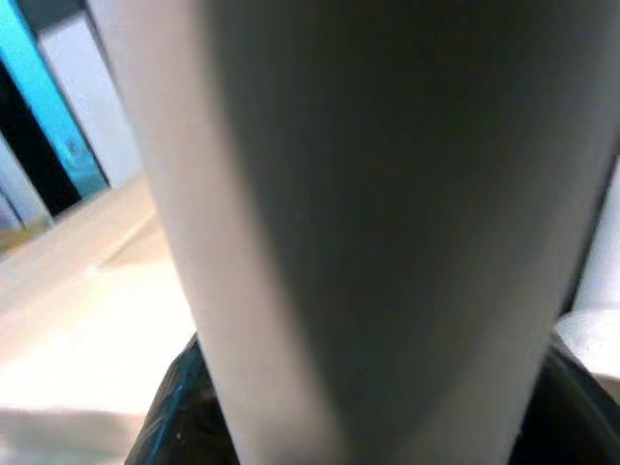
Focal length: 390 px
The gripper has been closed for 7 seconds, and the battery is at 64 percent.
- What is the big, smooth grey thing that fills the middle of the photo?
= I can't say for sure, but it is a smooth grey object that narrows towards the bottom, very close to the camera.
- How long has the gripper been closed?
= The gripper has been closed for 7 seconds.
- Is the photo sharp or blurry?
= It is blurry, with hardly any fine detail visible.
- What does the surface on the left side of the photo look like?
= Pale, flat and brightly lit
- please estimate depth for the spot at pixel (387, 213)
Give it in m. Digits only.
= 0.039
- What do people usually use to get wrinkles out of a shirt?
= An iron
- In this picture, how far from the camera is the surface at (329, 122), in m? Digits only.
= 0.035
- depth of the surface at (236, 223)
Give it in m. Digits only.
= 0.042
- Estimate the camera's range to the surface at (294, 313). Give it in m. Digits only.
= 0.045
